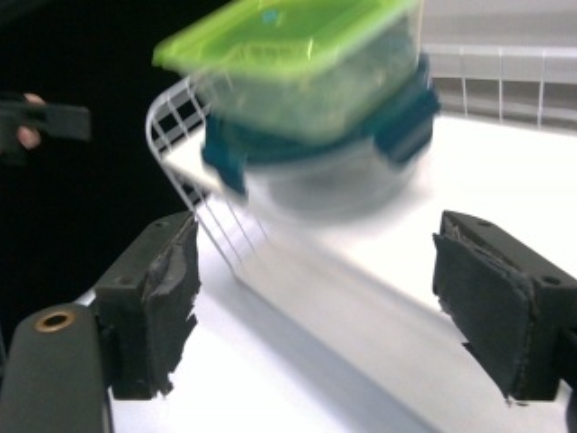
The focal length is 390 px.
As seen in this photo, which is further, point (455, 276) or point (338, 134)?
point (338, 134)

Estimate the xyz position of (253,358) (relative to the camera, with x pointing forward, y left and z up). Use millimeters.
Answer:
(440, 39, -159)

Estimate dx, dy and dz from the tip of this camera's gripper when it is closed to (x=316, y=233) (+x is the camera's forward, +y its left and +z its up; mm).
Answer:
(138, -10, -4)

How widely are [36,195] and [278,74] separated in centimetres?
98.2

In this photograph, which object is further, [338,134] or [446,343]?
[446,343]

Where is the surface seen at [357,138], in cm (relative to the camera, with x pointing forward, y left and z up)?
(20.0, -3.5, 4.0)

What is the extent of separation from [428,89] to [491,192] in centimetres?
7.5

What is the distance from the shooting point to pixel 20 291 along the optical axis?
0.990 metres

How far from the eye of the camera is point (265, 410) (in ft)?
1.285

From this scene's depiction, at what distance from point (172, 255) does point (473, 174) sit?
0.220 metres

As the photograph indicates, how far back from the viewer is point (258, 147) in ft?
0.709

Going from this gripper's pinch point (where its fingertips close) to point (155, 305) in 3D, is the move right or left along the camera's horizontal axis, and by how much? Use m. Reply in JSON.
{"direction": "left", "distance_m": 0.033}

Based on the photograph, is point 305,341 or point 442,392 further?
point 305,341

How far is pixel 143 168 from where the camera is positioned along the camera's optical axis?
1.098 metres

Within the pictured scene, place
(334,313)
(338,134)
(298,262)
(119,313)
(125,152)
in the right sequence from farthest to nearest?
1. (125,152)
2. (298,262)
3. (334,313)
4. (338,134)
5. (119,313)

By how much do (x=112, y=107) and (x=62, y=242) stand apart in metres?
0.376

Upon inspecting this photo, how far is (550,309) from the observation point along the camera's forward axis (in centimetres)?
6.5

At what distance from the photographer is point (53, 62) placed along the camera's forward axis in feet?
2.901

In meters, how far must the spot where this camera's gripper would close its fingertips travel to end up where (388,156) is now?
0.109

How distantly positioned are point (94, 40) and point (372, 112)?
3.153 ft

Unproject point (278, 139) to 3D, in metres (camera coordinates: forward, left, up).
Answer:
(0.213, 0.005, 0.042)

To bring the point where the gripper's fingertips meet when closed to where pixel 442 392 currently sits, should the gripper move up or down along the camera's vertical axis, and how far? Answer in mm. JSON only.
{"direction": "down", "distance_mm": 144}

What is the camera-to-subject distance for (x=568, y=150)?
0.240m

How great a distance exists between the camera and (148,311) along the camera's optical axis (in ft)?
0.236

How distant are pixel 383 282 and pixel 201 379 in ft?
1.029

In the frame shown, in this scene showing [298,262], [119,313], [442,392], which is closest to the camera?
[119,313]

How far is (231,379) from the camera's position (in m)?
0.429
